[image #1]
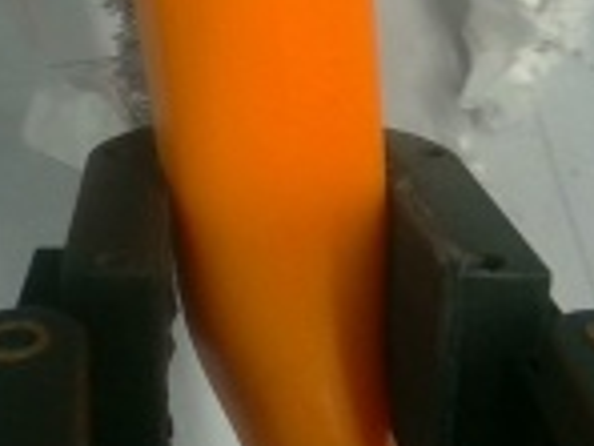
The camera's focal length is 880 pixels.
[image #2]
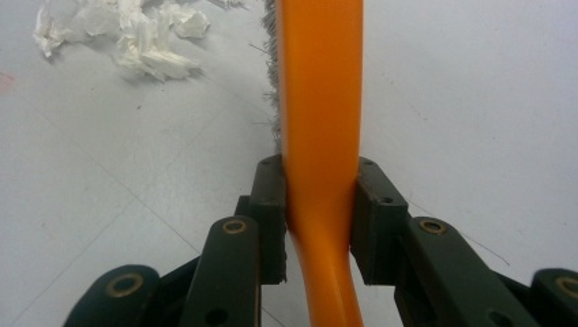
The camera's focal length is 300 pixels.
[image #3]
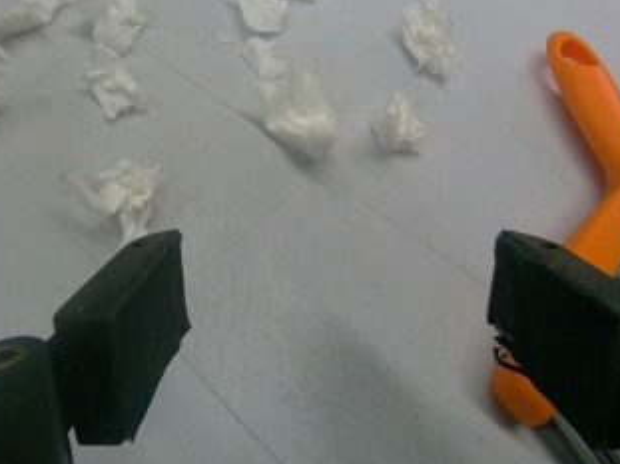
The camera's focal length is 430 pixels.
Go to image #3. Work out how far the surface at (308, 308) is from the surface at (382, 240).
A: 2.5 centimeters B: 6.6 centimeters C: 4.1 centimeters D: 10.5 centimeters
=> C
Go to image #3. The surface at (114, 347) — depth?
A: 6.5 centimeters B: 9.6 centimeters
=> A
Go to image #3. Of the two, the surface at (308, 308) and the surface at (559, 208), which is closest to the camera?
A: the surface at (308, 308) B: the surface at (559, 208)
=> A
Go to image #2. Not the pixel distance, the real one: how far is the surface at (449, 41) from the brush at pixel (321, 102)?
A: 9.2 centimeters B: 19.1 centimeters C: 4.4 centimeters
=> B
